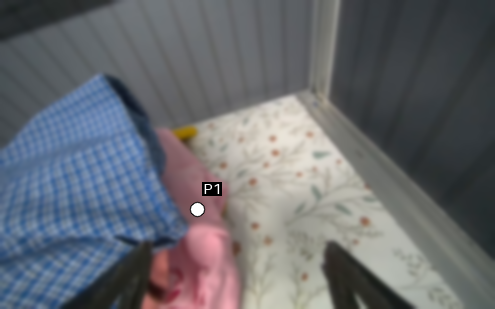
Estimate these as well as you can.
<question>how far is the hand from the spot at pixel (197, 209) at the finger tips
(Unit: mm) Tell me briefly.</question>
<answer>Measured from the fingertips, the spot at pixel (197, 209) is 132 mm away.</answer>
